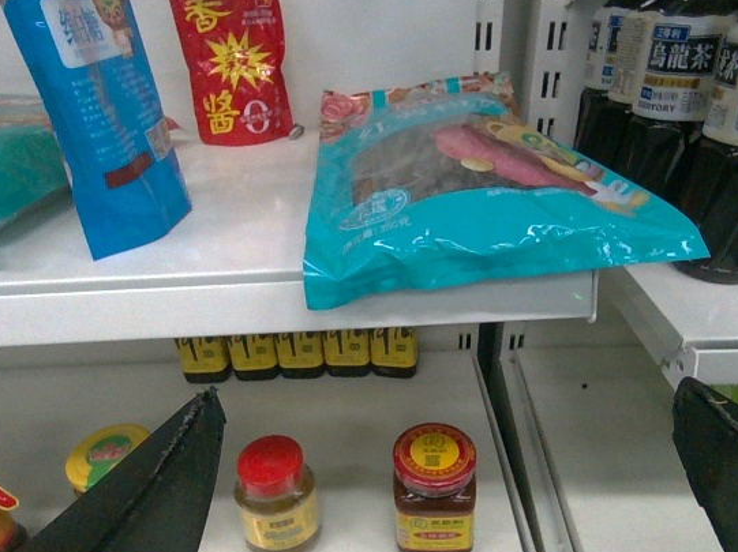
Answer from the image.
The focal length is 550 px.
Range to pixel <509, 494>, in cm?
55.2 cm
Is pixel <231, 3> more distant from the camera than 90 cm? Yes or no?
No
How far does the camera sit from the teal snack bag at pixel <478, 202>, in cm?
29.1 cm
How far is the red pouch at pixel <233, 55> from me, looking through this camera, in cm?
53.1 cm
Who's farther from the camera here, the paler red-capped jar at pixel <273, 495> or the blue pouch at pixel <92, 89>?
The paler red-capped jar
